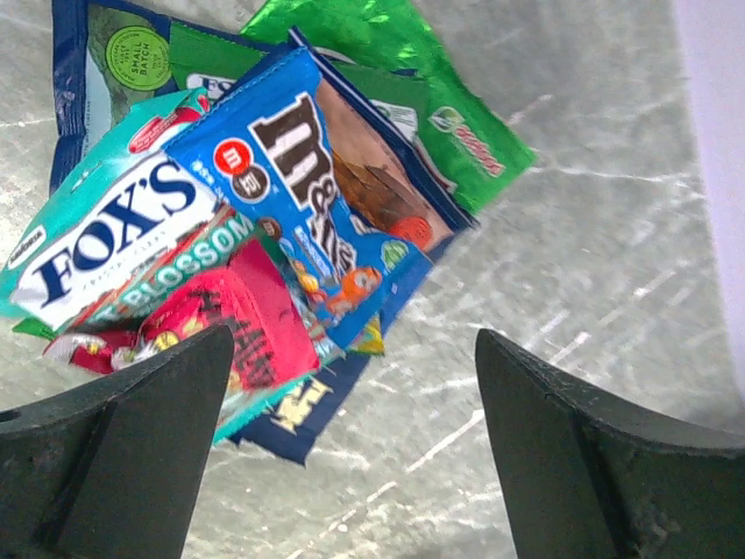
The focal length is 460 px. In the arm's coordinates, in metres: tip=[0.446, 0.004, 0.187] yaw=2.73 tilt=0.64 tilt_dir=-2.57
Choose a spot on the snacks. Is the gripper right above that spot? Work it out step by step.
Snacks: pixel (268, 211)
Going straight down, the gripper lands at: (330, 289)
Error right in the image: about -0.025 m
Error up in the image: about 0.036 m
Image right, in the arm's axes = (cos(yaw), sin(yaw)) = (cos(2.73), sin(2.73)) = (-0.916, 0.400)
Image up, in the arm's axes = (-sin(yaw), cos(yaw)) = (-0.400, -0.916)
Move = error right * image right + error up * image up = -0.025 * (-0.916, 0.400) + 0.036 * (-0.400, -0.916) = (0.009, -0.043) m
New position = tip + move = (0.446, 0.004) + (0.009, -0.043) = (0.455, -0.039) m
Distance to move = sqrt(0.009^2 + (-0.043)^2) = 0.044 m
Lined up (within 0.02 m)? 0.044 >= 0.02, so no
